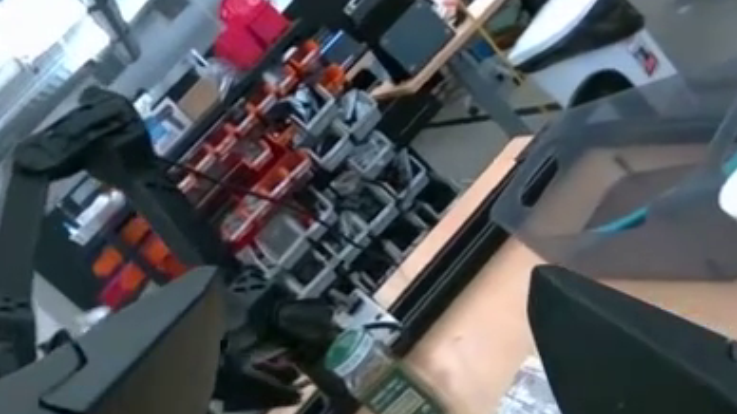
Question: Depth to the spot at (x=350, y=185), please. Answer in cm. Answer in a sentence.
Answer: The spot at (x=350, y=185) sits 234.7 centimeters from the camera.

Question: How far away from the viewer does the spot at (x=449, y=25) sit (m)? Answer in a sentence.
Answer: From the lens, the spot at (x=449, y=25) is about 2.301 meters away.

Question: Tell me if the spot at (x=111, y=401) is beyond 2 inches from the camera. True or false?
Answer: true

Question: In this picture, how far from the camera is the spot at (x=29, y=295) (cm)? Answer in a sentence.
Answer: The depth of the spot at (x=29, y=295) is 47.1 centimeters.

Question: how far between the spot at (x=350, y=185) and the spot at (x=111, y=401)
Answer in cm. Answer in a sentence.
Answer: A straight line from the spot at (x=350, y=185) to the spot at (x=111, y=401) would be 228.9 centimeters long.

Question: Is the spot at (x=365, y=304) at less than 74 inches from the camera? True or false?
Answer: true

